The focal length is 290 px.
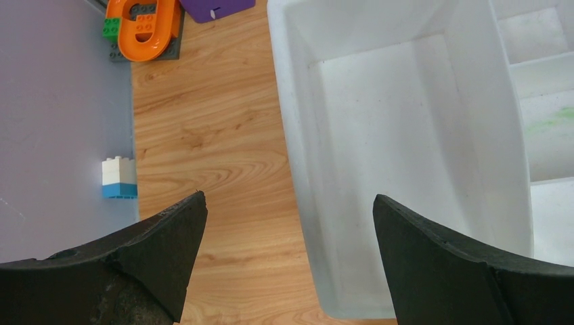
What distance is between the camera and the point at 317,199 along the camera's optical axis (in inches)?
5.72

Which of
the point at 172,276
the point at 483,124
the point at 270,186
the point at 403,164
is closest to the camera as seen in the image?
the point at 172,276

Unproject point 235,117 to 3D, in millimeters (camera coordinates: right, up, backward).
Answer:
(-84, 71, -433)

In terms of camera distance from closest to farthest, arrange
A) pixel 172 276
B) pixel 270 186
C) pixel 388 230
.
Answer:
pixel 172 276
pixel 388 230
pixel 270 186

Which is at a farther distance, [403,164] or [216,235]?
[216,235]

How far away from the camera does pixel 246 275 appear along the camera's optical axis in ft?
1.298

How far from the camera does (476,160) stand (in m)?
0.163

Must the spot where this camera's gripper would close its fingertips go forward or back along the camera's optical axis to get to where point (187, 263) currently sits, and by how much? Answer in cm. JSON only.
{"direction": "back", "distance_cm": 2.7}

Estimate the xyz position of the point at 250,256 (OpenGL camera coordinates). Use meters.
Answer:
(-0.058, -0.125, -0.399)

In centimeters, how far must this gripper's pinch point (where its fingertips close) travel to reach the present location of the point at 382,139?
7.4

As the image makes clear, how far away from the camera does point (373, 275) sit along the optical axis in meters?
0.171

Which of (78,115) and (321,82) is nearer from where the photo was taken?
(321,82)

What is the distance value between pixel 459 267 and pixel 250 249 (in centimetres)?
35.2

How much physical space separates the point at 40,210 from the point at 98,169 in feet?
0.341

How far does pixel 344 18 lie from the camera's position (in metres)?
0.160

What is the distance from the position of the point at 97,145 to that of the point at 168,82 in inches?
5.72

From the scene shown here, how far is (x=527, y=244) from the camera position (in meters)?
0.130

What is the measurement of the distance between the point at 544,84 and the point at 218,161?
369mm

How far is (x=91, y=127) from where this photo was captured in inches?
17.51

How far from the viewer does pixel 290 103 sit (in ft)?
0.445

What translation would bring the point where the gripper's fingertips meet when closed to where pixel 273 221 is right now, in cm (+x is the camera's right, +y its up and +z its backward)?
(-2.4, -5.9, -24.9)

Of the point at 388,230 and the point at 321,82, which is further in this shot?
the point at 321,82

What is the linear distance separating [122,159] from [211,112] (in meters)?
0.162

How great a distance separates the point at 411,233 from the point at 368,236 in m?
0.074

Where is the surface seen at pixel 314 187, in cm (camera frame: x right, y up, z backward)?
(1.1, -1.1, -14.3)

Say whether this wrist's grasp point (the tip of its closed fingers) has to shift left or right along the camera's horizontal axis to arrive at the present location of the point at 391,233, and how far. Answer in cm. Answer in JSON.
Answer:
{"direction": "right", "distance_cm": 4.3}

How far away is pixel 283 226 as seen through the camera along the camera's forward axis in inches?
15.53
